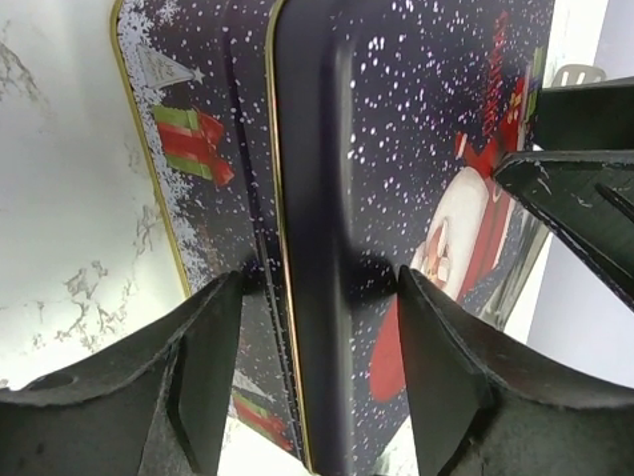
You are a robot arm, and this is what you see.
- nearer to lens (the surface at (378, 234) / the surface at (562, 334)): surface at (378, 234)
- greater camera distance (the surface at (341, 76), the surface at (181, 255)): surface at (181, 255)
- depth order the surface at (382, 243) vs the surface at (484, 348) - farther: surface at (382, 243)
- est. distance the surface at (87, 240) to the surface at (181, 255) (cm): 3.1
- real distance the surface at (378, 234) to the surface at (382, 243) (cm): 0.4
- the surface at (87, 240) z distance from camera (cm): 14.4
